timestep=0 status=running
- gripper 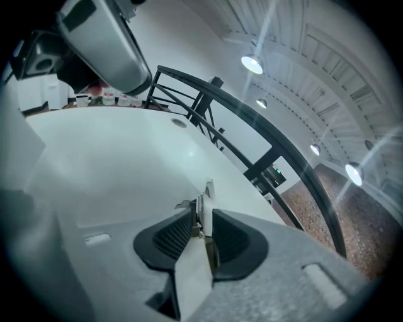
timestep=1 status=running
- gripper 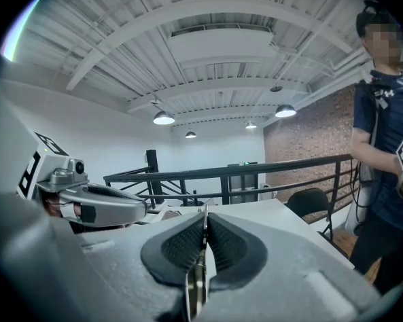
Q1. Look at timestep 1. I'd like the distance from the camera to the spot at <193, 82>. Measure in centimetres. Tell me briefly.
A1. Estimated at 231.7 centimetres.

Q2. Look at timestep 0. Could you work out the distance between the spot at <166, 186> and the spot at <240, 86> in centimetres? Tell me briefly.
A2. About 522.9 centimetres, straight-line.

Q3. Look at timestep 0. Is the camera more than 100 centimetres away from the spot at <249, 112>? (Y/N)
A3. N.

